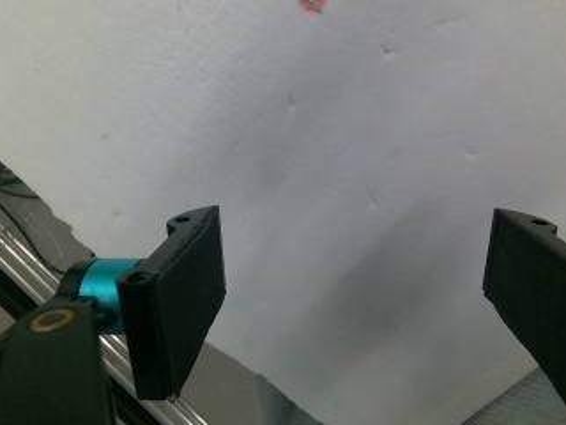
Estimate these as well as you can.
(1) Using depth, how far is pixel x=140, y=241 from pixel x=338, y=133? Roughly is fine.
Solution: around 9 cm
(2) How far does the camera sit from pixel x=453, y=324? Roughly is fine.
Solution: around 13 cm
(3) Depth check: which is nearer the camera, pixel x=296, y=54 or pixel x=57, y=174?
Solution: pixel x=296, y=54
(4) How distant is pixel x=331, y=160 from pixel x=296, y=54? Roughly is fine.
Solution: around 4 cm
